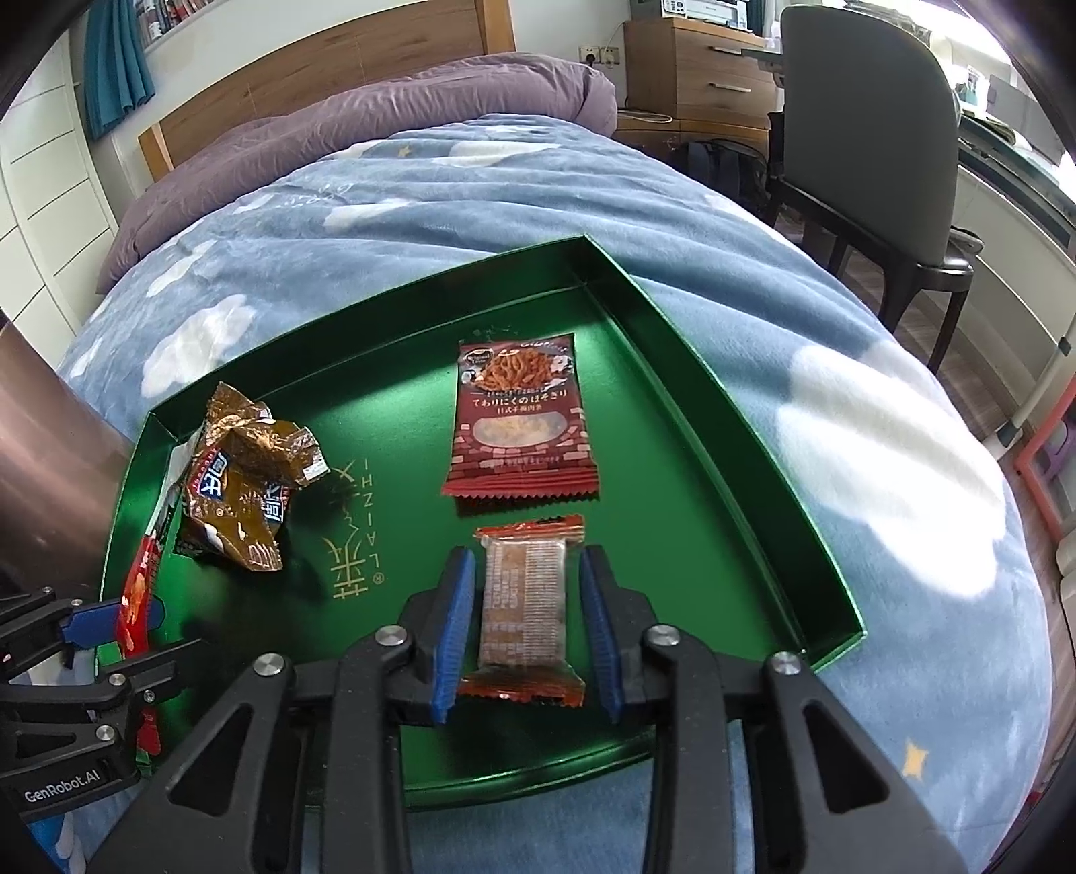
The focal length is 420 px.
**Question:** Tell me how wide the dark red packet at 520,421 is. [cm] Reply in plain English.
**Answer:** I'd say 5.1 centimetres.

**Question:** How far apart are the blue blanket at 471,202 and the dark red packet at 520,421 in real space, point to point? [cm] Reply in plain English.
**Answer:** ~24.7 centimetres

